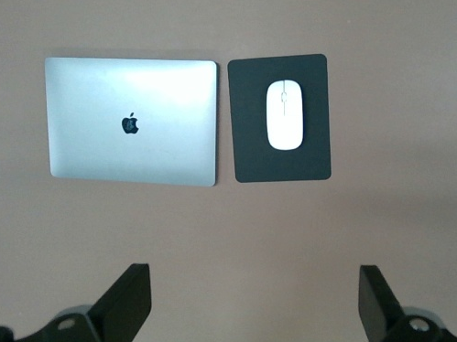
Determine which object is narrower in real life: the mouse at (285, 92) or the silver laptop at (130, 120).
A) the silver laptop
B) the mouse
Answer:
B
From the camera's view, to reach the silver laptop at (130, 120), which way must the mouse at (285, 92) travel horizontally?
A) right
B) left
Answer:
B
